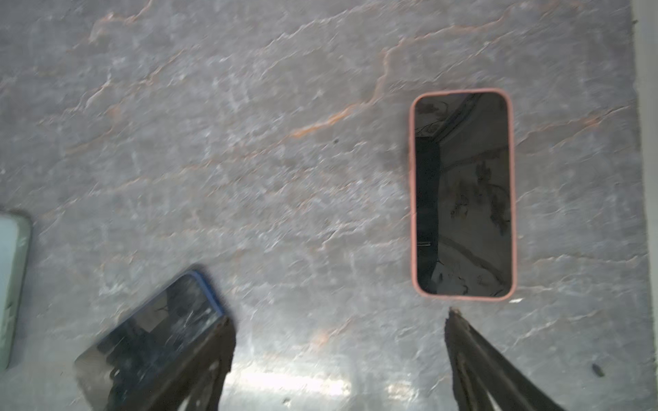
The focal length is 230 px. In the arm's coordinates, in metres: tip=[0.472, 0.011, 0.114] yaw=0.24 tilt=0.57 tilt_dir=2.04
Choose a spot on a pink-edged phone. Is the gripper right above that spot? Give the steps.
Pink-edged phone: at (462, 194)
Where the gripper would land: (352, 271)
Error right in the image: about 0.088 m
Error up in the image: about 0.059 m
Image right, in the arm's axes = (cos(yaw), sin(yaw)) = (cos(0.24), sin(0.24)) = (0.971, 0.238)
Image up, in the arm's axes = (-sin(yaw), cos(yaw)) = (-0.238, 0.971)
Move = error right * image right + error up * image up = 0.088 * (0.971, 0.238) + 0.059 * (-0.238, 0.971) = (0.071, 0.078) m
Target = tip + move = (0.472, 0.011) + (0.071, 0.078) = (0.543, 0.089) m
Distance to move = sqrt(0.071^2 + 0.078^2) = 0.105 m
Lined up (within 0.02 m)? 0.105 >= 0.02, so no
